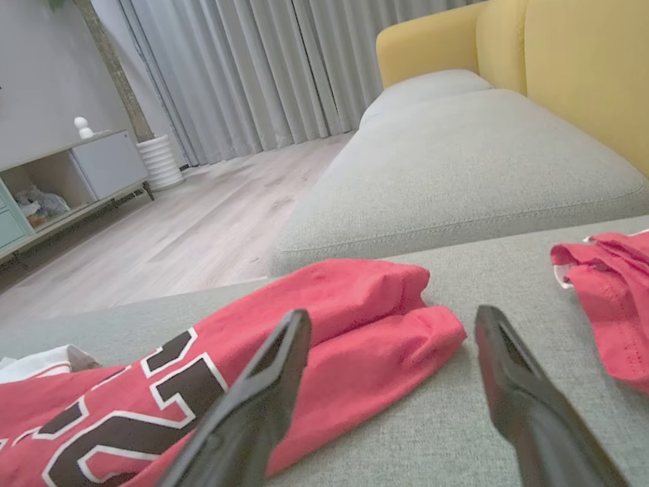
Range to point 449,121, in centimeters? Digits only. 92.4
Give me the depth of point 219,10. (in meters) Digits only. 3.512
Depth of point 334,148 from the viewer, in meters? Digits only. 3.109
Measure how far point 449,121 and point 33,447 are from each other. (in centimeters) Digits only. 92.0
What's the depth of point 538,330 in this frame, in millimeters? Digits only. 216
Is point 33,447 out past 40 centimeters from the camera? No
